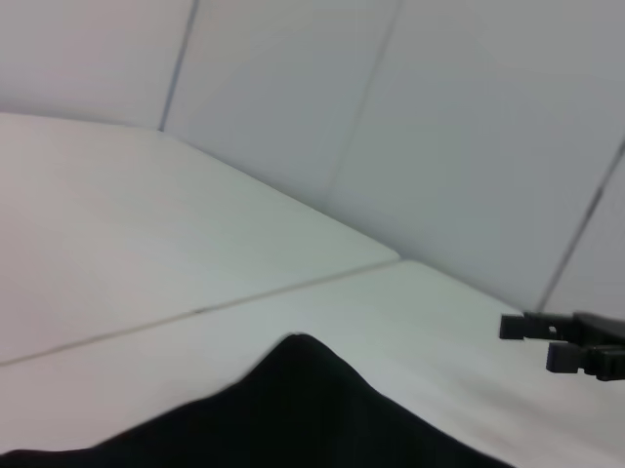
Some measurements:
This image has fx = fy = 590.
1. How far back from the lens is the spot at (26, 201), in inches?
Approx. 25.2 inches
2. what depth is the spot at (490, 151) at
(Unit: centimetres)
Approx. 89.5 centimetres
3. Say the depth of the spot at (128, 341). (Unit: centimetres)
Approx. 45.5 centimetres
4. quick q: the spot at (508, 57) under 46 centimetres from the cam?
No
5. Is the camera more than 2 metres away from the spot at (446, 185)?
No
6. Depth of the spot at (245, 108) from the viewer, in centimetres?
Approx. 110.1 centimetres
